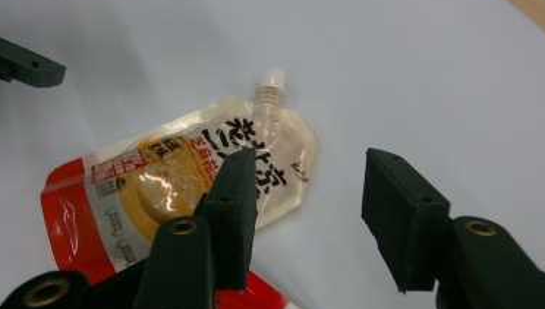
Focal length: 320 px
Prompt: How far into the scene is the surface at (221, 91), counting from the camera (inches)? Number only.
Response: 9.5

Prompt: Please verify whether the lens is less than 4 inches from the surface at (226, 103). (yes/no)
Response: No

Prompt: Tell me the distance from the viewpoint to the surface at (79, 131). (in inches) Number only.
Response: 8.6

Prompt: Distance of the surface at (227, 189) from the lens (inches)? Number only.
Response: 3.2

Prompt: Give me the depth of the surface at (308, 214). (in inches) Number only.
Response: 7.9

